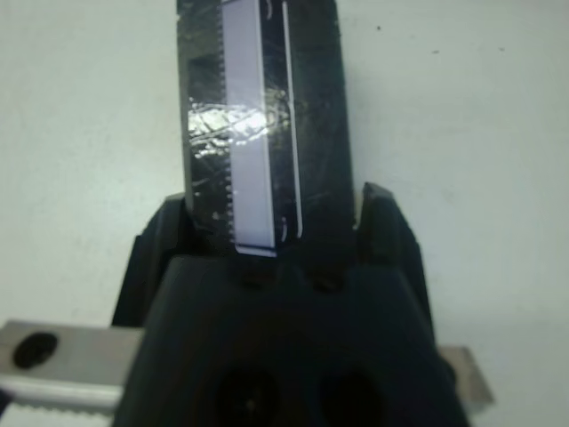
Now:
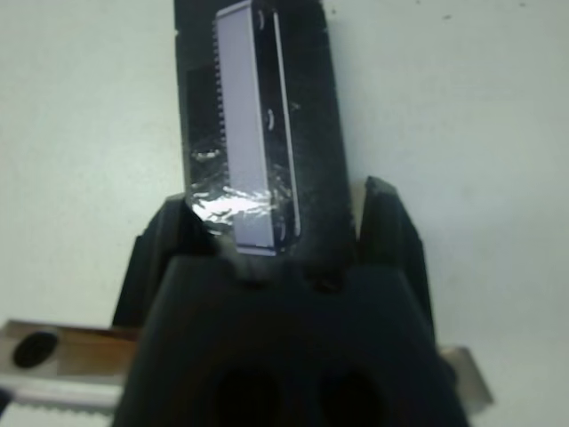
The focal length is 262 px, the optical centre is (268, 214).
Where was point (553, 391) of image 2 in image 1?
[496, 375]
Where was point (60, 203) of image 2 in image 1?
[84, 137]
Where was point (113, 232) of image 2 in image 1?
[119, 165]
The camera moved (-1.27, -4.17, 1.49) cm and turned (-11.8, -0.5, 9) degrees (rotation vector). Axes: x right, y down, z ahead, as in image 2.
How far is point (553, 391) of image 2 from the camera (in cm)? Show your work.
In image 1: (496, 375)
Lens distortion: too large to triangulate
Estimated depth ~ 9.3 cm
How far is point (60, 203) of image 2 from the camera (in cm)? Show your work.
In image 1: (84, 137)
Lens distortion: small
With the camera's turn undone = (84, 137) rotated by (11.8, 0.5, -9) degrees = (59, 108)
Parallax in y = 108 - 203 = -95 px
Pixels from centre = 108 - 214 = -106 px
Depth = (focal length * move down - pixels from centre * move ahead) / parallax = (262 * (-4.17) - (-106) * 1.49) / (-95) = (-1092.54 - (-157.94)) / (-95) = -934.6 / (-95) = 9.8 cm
